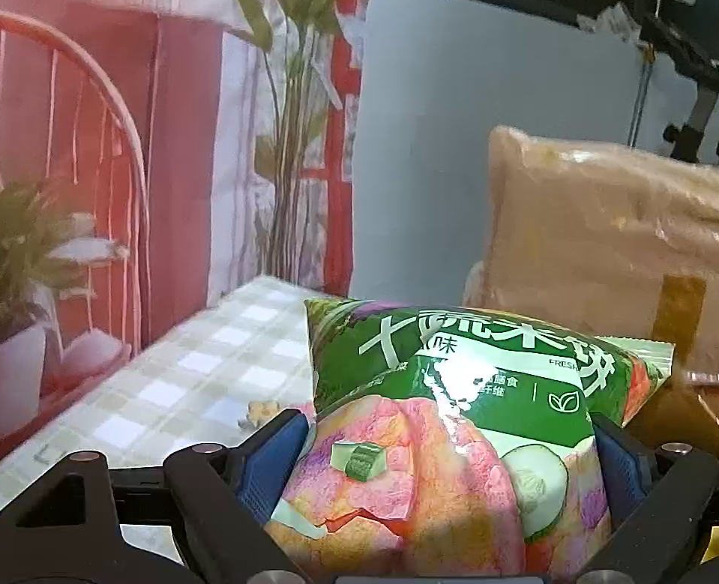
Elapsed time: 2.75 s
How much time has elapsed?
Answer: 2.75 s
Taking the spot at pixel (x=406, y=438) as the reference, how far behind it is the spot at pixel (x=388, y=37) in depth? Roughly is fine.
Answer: 41 in.
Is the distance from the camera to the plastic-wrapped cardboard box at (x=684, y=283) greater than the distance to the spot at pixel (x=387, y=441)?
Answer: Yes.
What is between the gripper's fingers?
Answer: A green and pink snack bag.
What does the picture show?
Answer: A gripper holds a colorful snack bag near a checked tabletop, with a plastic-wrapped brown package and a pink and red printed backdrop behind.
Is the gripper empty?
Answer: No, it isn't.
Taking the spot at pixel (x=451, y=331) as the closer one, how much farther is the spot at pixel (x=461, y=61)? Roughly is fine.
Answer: 45 in.
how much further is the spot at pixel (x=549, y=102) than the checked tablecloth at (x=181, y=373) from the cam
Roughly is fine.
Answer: 39 in.
